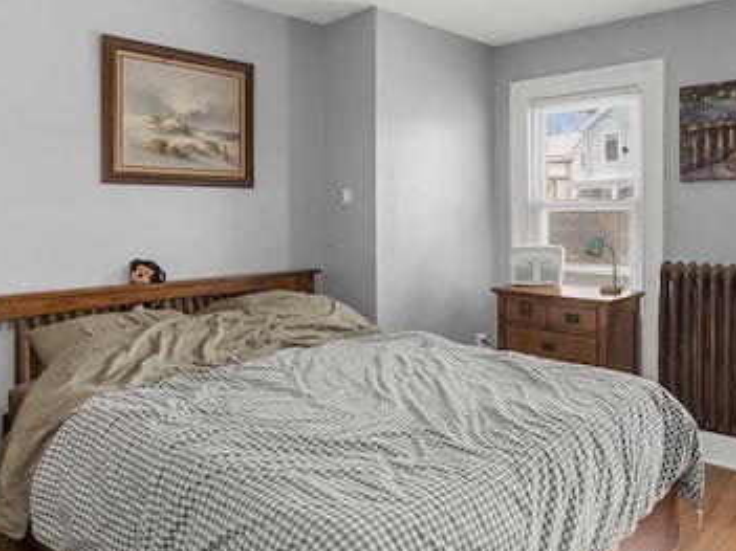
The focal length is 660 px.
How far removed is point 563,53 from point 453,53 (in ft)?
2.34

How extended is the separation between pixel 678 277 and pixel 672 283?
5 cm

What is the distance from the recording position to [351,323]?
3352 millimetres

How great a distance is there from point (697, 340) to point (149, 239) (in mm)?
2863

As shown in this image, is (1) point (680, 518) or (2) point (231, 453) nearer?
(2) point (231, 453)

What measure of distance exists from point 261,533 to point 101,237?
7.07 ft

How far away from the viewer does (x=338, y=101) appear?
3933mm

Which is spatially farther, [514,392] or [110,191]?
[110,191]

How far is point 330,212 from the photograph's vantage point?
13.2ft

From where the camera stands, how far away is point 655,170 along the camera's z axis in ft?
12.0

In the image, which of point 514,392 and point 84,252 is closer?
point 514,392

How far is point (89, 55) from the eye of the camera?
314cm

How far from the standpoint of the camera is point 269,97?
3809 mm

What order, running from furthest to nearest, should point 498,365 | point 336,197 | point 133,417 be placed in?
point 336,197 > point 498,365 > point 133,417

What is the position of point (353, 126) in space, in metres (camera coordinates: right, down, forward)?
(-0.08, -0.88, 3.84)

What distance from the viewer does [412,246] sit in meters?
3.97

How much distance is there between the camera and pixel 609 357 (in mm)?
3413

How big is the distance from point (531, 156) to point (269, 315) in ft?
7.08

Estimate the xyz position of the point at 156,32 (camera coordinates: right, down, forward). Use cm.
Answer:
(-104, -122, 333)

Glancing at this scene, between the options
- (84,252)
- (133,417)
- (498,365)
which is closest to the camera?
(133,417)

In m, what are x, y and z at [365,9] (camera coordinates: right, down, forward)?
(-0.01, -1.54, 3.70)

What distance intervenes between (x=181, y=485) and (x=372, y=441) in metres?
0.50

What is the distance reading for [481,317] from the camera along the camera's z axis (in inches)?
177
